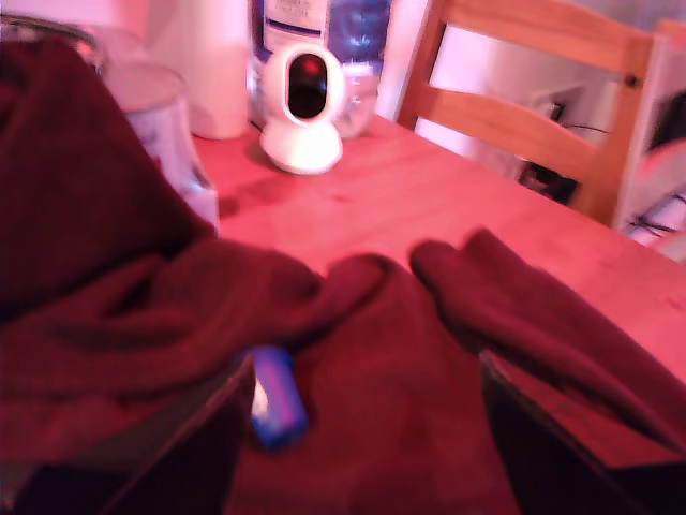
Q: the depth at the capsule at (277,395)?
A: It's about 0.241 m away.
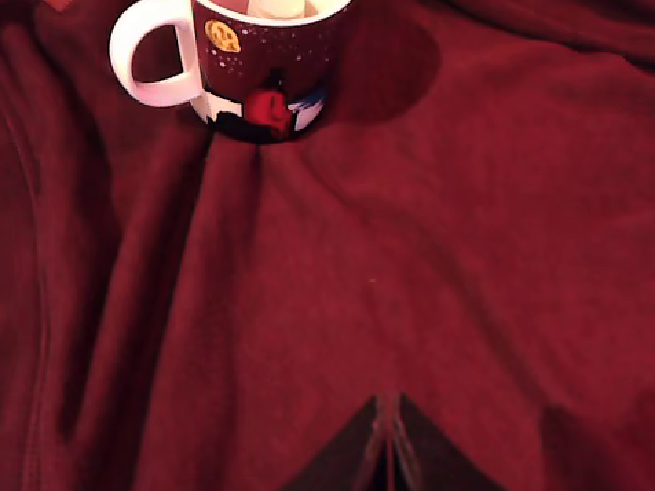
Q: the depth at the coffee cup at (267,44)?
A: It's about 0.255 m away.
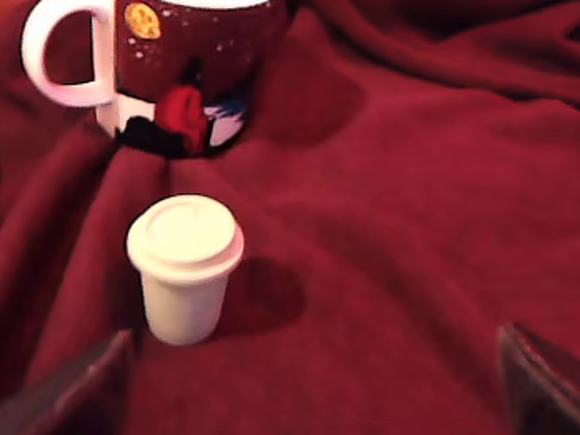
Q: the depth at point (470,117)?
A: It's about 0.397 m away.
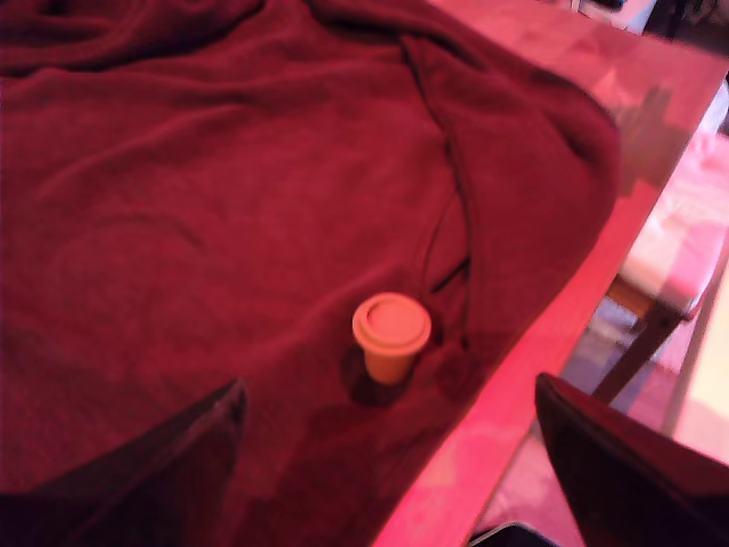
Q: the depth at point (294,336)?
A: It's about 0.223 m away.
